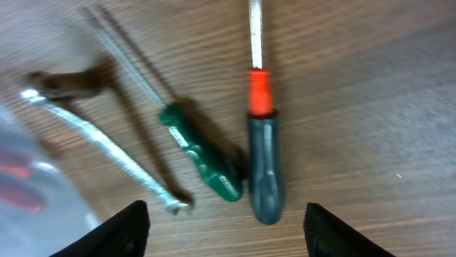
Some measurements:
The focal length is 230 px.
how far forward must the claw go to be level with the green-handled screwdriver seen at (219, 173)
Approx. 41 millimeters.
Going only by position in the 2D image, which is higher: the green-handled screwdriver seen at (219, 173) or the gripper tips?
The green-handled screwdriver seen at (219, 173).
